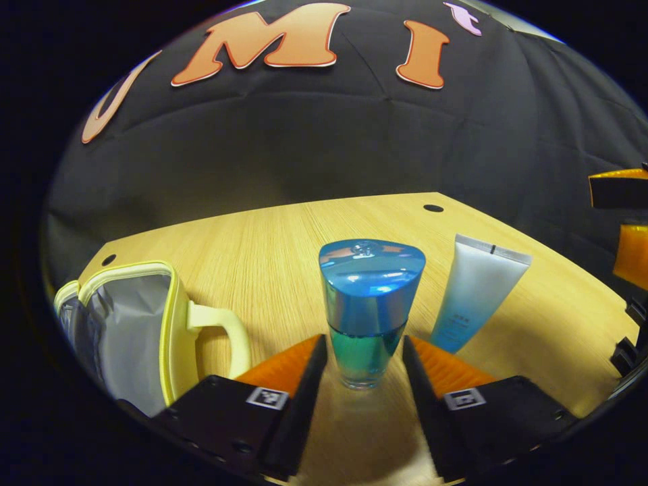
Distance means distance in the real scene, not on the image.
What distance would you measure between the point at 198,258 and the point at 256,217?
195 mm

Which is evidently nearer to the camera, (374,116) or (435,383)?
(435,383)

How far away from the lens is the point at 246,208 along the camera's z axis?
0.541 metres

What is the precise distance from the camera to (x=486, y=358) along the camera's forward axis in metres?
0.146

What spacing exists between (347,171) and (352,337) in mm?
521

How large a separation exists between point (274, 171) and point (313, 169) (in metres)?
0.098

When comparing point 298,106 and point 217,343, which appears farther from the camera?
point 298,106

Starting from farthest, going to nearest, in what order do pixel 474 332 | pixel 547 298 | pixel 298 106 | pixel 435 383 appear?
pixel 298 106 → pixel 547 298 → pixel 474 332 → pixel 435 383

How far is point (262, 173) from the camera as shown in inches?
19.19

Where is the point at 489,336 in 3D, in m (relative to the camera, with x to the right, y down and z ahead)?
(0.183, 0.124, 0.170)

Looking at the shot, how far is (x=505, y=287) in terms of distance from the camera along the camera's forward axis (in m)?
0.095

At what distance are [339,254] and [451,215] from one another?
0.505 meters

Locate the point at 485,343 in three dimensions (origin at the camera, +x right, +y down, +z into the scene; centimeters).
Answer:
(17.1, 12.9, 16.3)

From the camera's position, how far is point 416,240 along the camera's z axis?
371 mm

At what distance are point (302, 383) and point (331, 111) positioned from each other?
0.541 metres

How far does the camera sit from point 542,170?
1.224 feet

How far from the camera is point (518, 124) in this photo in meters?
0.380

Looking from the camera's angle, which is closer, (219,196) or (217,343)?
(217,343)

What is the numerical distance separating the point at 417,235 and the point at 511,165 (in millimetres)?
547

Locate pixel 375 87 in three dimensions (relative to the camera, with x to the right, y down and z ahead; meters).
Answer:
(0.099, -0.430, 0.383)

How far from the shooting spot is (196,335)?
18.1cm

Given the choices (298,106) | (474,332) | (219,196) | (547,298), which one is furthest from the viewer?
(219,196)

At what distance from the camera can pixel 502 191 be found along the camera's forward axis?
1.837ft
